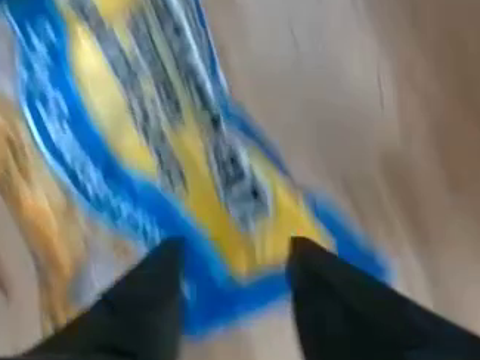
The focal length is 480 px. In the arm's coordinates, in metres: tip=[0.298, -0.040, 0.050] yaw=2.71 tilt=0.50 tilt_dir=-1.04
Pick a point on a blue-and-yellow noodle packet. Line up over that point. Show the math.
Blue-and-yellow noodle packet: pixel (133, 161)
Spot straight below the gripper: (295, 218)
Error right in the picture ≈ -0.037 m
Error up in the picture ≈ 0.020 m
Picture right, in the arm's axes = (cos(yaw), sin(yaw)) = (cos(2.71), sin(2.71)) = (-0.908, 0.418)
Picture up, in the arm's axes = (-sin(yaw), cos(yaw)) = (-0.418, -0.908)
Move = error right × picture right + error up × picture up = -0.037 × (-0.908, 0.418) + 0.020 × (-0.418, -0.908) = (0.025, -0.034) m
Goal = tip + move = (0.298, -0.040) + (0.025, -0.034) = (0.323, -0.074) m
Length of the move = √(0.025² + (-0.034)²) = 0.042 m
Already lined up (within 0.02 m)? 0.042 ≥ 0.02, so no
